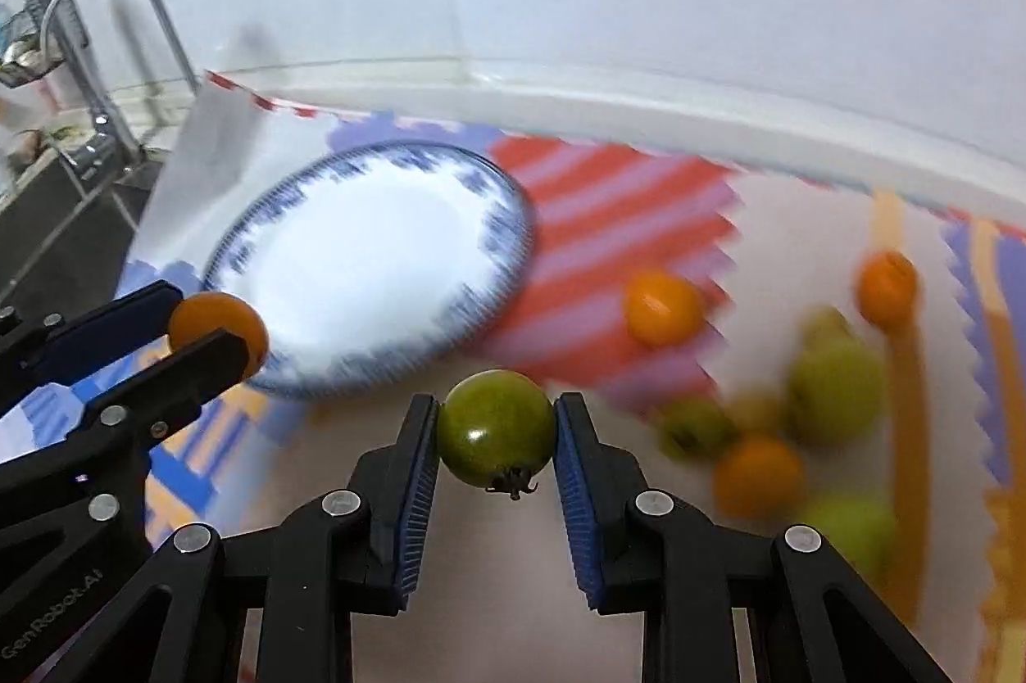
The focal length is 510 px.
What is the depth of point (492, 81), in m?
0.361
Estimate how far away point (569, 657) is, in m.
0.146
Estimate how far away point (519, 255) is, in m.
0.274
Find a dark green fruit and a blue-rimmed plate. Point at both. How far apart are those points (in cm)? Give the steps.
Dark green fruit: at (495, 420), depth ≈ 10.5 cm
Blue-rimmed plate: at (381, 254), depth ≈ 30.6 cm
Difference across the image ≈ 8.3 cm
Depth difference = 30.6 − 10.5 = 20.1 cm
Straight-line distance = √(difference across the image² + depth difference²) = √(8.3² + 20.1²) = 21.7 cm
